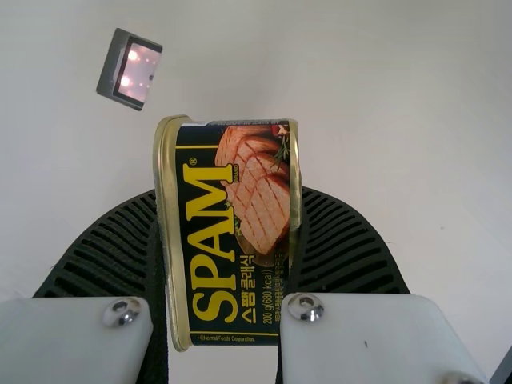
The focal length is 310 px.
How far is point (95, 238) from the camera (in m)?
0.10
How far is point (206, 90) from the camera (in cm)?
27.1
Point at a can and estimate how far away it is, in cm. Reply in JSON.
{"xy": [228, 175], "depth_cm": 10.3}
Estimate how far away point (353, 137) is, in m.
0.25
